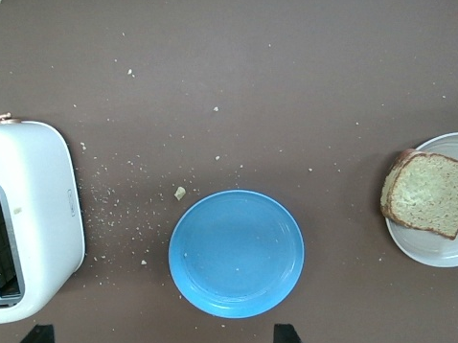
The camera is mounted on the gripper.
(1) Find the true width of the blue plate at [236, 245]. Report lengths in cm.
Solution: Best guess: 19.8 centimetres.
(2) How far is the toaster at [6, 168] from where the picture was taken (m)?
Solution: 0.380 metres, roughly.
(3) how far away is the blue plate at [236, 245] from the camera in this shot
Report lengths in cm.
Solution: It's 55.8 centimetres away.
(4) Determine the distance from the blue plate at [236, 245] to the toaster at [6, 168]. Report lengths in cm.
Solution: 33.1 centimetres or so.
